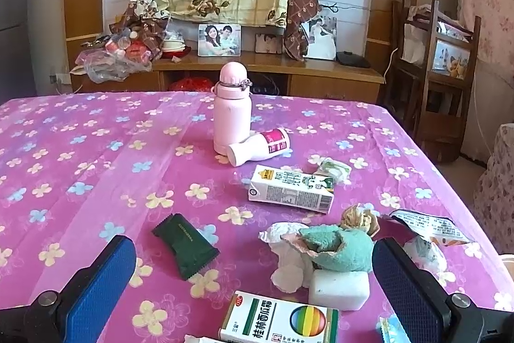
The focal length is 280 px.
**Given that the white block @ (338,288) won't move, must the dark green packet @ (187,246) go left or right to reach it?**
right

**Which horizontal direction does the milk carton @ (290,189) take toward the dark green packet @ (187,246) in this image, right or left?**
left

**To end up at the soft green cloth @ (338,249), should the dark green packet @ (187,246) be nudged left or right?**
right

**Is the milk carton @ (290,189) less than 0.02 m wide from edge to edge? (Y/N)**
N

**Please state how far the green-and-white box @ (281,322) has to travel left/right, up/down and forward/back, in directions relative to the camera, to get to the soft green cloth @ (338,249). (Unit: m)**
right 0.048, then up 0.070, then forward 0.002

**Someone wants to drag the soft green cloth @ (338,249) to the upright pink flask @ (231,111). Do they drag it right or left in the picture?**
left

